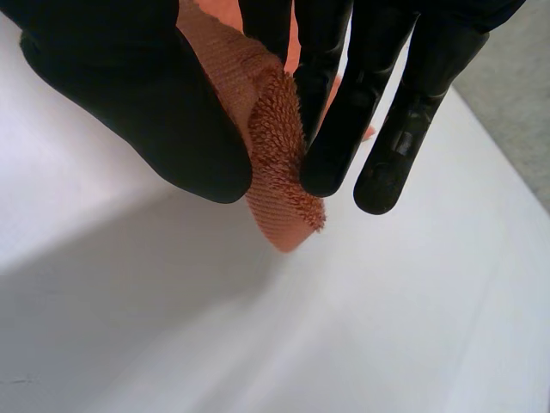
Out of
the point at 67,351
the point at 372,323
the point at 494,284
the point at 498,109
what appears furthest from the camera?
the point at 498,109

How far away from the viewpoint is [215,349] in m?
0.21

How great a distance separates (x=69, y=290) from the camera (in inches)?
7.21

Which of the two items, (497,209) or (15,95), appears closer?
(15,95)

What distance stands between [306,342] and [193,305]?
0.283 feet

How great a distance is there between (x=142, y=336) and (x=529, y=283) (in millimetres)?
517

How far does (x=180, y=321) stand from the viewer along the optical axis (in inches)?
8.04

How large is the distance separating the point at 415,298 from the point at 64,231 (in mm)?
292

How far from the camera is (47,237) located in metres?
0.18

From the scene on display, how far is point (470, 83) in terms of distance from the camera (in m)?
0.60

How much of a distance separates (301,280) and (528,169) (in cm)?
56.8

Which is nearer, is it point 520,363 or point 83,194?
point 83,194

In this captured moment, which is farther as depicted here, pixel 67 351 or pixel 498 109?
pixel 498 109

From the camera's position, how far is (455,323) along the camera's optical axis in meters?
0.33

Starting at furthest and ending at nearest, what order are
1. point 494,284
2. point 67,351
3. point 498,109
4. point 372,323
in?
1. point 498,109
2. point 494,284
3. point 372,323
4. point 67,351

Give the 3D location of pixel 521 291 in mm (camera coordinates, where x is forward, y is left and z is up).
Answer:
(444, -330, -116)

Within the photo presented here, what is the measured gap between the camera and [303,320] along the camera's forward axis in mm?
245

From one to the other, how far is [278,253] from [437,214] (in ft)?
0.81

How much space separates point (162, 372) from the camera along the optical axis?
193 millimetres

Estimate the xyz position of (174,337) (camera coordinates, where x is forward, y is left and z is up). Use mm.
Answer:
(200, 58, -80)

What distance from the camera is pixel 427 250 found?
36.1cm

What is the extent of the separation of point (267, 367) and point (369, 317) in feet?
0.34

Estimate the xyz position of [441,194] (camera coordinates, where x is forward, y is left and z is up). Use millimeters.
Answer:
(430, -216, 11)
